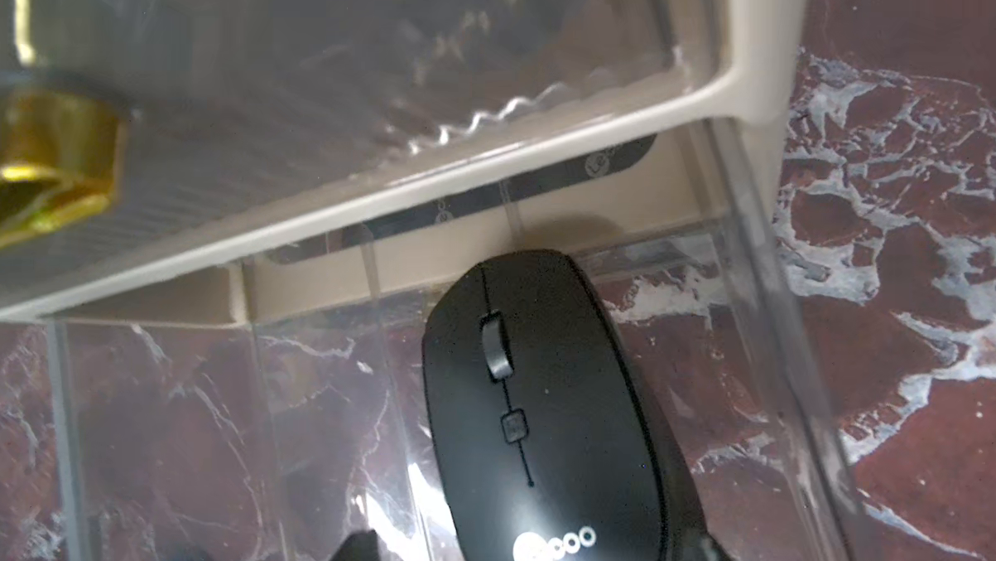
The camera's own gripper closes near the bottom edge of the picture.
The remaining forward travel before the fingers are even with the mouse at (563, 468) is 3.0 cm.
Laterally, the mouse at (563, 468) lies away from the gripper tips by 0.8 cm right.
